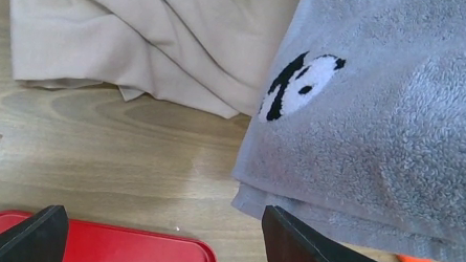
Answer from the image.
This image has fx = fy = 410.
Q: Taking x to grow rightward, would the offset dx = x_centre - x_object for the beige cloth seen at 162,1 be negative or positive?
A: positive
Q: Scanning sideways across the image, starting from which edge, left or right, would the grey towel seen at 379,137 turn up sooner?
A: right
